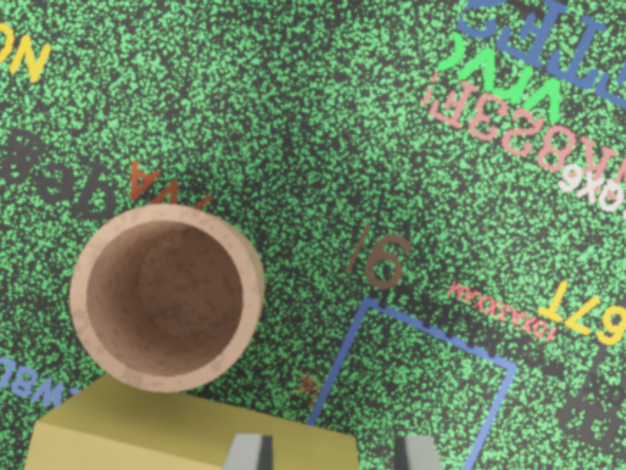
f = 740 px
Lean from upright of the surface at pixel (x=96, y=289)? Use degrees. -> 1
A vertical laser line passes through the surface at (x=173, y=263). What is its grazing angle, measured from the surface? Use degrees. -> 90
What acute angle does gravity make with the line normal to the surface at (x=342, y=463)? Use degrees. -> 90
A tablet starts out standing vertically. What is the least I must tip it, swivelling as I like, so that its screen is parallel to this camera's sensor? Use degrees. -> 89
